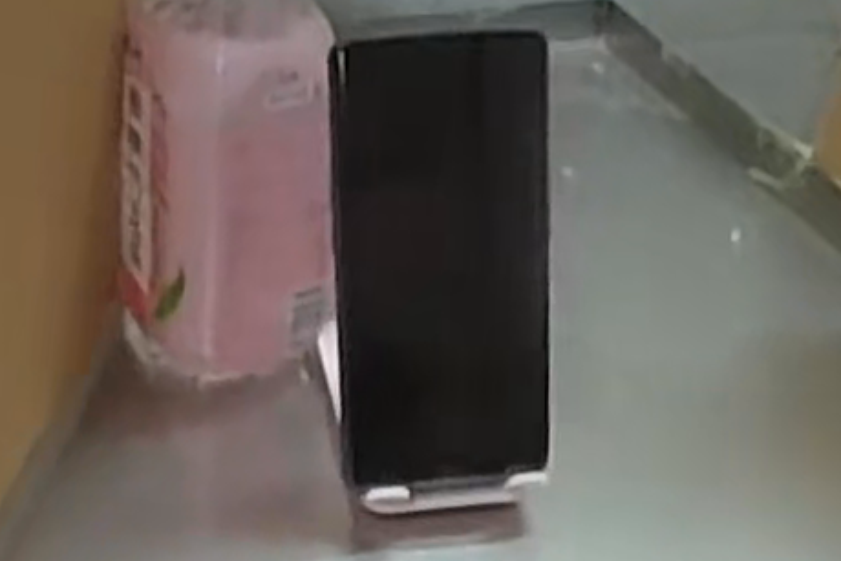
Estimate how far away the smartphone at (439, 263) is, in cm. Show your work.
Opposite edges: (434, 33), (442, 492)
Real span across the line of sight ≈ 16.2 cm
Span in the image = sqrt((442 - 434)^2 + (492 - 33)^2) = 459 px
Focal length ≈ 1360 px
Distance = focal length * real span / span in the image = 1360 * 16.2 / 459 = 48.0 cm
